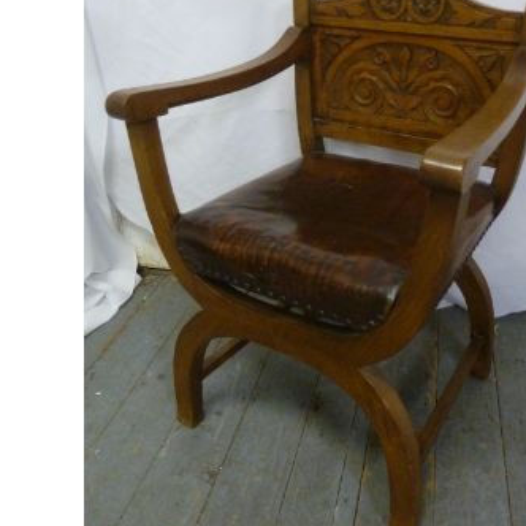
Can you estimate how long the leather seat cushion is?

0.53 meters

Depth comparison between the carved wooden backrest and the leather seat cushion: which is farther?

The carved wooden backrest

